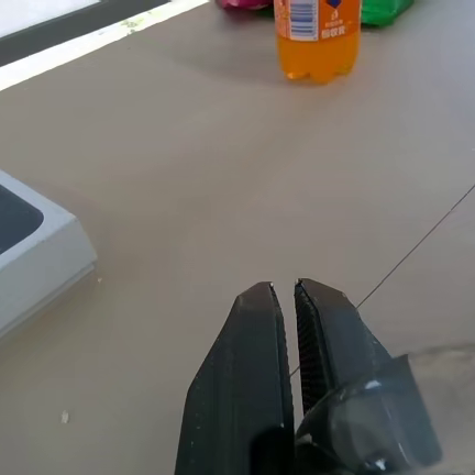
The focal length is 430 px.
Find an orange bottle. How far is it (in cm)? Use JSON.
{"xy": [317, 30], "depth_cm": 29.0}
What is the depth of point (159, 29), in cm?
45.3
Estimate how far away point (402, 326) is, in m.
0.165
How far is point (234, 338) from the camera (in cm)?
7.3
